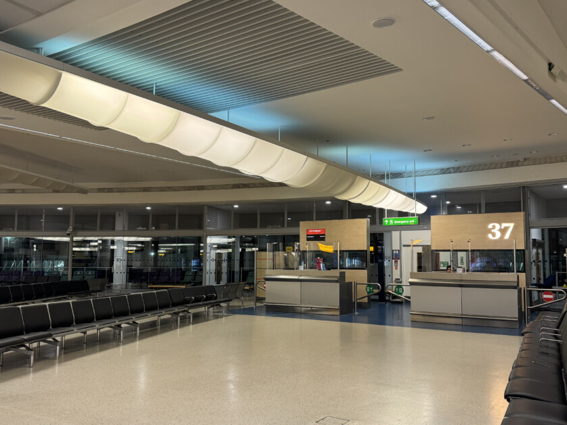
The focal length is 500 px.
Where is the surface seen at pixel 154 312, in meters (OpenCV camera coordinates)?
(-2.52, 1.96, 9.70)

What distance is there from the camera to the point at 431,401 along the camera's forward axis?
4.86 metres

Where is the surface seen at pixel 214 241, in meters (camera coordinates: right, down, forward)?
(-2.40, 1.03, 17.31)

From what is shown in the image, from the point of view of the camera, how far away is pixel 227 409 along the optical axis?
460 centimetres

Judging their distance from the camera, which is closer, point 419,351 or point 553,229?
point 419,351

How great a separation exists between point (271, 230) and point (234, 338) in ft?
25.7

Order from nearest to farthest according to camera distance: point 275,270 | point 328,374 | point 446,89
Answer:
point 328,374 < point 446,89 < point 275,270

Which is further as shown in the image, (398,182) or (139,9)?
(398,182)

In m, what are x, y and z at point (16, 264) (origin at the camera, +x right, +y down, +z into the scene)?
(-10.01, 1.97, 18.81)

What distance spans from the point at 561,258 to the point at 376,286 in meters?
4.85

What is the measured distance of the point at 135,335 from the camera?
893 cm

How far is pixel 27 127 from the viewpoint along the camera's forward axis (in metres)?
9.13

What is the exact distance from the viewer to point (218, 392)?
5.21m

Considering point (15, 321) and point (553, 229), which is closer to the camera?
point (15, 321)

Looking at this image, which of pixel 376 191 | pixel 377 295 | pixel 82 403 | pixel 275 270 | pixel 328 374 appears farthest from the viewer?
pixel 377 295

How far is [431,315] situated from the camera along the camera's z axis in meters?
11.0

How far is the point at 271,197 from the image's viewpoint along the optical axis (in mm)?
16282

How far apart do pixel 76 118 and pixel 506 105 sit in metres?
7.19

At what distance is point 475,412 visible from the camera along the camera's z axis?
14.8 feet

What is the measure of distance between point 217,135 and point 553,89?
4317 millimetres

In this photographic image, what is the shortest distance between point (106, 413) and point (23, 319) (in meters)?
3.04

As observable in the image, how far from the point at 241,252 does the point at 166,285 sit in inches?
121

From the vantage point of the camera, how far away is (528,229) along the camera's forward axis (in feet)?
42.7
